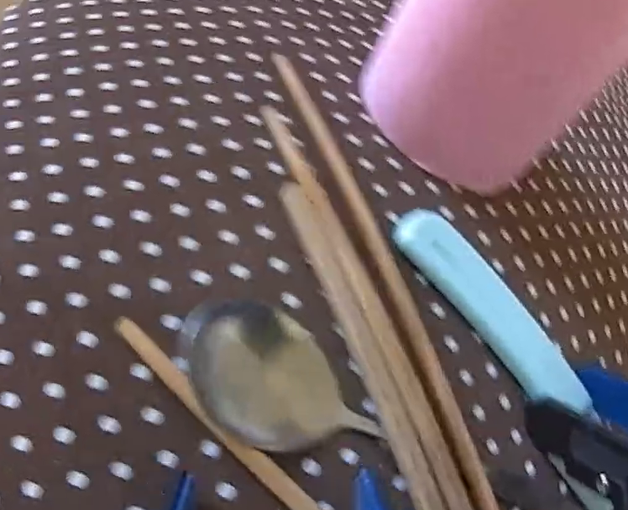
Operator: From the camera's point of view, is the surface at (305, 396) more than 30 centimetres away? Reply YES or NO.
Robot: NO
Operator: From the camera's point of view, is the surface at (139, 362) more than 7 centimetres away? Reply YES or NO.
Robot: YES
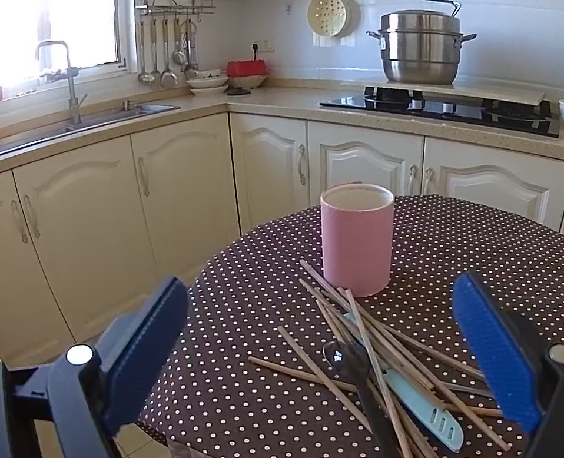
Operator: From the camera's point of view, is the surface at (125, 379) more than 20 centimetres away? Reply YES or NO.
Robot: NO
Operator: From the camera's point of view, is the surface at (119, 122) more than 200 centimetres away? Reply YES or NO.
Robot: NO
